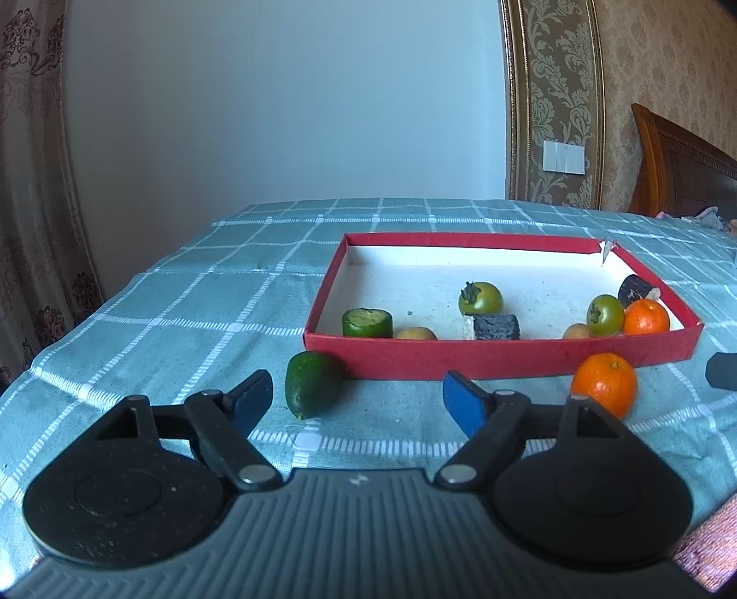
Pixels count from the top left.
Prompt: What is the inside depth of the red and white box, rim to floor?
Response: around 0.031 m

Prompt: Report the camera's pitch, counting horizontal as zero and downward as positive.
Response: around 28°

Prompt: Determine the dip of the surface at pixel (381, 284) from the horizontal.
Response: around 1°

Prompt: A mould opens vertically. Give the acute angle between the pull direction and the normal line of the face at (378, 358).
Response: around 84°

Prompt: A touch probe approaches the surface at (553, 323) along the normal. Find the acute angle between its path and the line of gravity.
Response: around 0°

